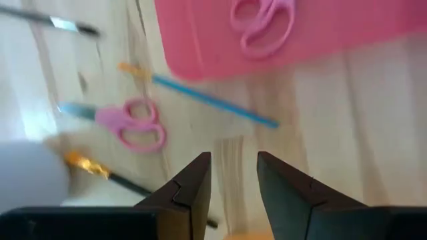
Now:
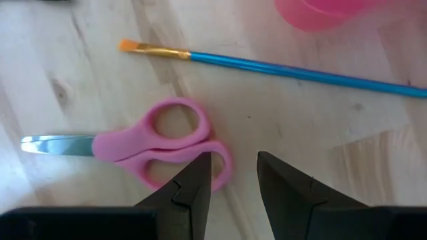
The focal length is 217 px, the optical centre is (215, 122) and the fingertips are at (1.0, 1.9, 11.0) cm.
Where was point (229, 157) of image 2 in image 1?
[164, 133]
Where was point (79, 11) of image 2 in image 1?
[101, 44]
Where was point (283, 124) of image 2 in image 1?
[193, 122]
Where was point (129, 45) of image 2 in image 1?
[123, 65]
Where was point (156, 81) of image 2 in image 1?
[134, 87]
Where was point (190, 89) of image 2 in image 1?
[151, 95]
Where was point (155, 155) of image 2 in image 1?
[127, 126]
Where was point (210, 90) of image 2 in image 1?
[160, 98]
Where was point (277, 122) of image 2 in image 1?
[191, 121]
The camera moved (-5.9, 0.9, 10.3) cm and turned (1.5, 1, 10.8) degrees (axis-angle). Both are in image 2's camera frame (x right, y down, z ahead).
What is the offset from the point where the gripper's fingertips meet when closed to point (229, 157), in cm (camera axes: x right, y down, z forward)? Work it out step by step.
Match in image 1: (164, 133)
Lens distortion: small
Without the rotation = (164, 133) rotated by (-1.5, -1, -10.8) degrees = (163, 149)
Parallax in x = 163 − 229 = -66 px
Pixels from centre = 163 − 215 = -52 px
Depth = (focal length × move right − pixels from centre × move ahead) ÷ parallax = (217 × (-5.9) − (-52) × 10.3) ÷ (-66) = (-1280.3 − (-535.6)) ÷ (-66) = -744.7 ÷ (-66) = 11.3 cm
Right of the camera = (x − centre x) × depth ÷ focal length = (229 − 215) × 11.3 ÷ 217 = 0.7 cm
Down from the camera = (y − centre y) × depth ÷ focal length = (157 − 122) × 11.3 ÷ 217 = 1.8 cm
From the fingertips = (right, down, depth) − fingertips = (0.7, 1.8, 11.3) − (1.0, 1.9, 11.0) = (-0.3, -0.1, 0.3) cm
Would the fingertips close on that exact spot? yes
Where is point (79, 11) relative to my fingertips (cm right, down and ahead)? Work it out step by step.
Match in image 1: (101, 44)
Lens distortion: small
Without the rotation = (101, 44) rotated by (-1.5, -1, -10.8) degrees = (85, 73)
Parallax in y = 73 − 11 = 62 px
Pixels from centre = 73 − 122 = -49 px
Depth = (focal length × move down − pixels from centre × move ahead) ÷ parallax = (217 × 0.9 − (-49) × 10.3) ÷ 62 = (195.3 − (-504.7)) ÷ 62 = 700 ÷ 62 = 11.3 cm
Right of the camera ≈ -7.2 cm
Down from the camera ≈ -5.9 cm
From the fingertips = (right, down, depth) − fingertips = (-7.2, -5.9, 11.3) − (1.0, 1.9, 11.0) = (-8.2, -7.8, 0.3) cm
Would the fingertips close on that exact spot? no
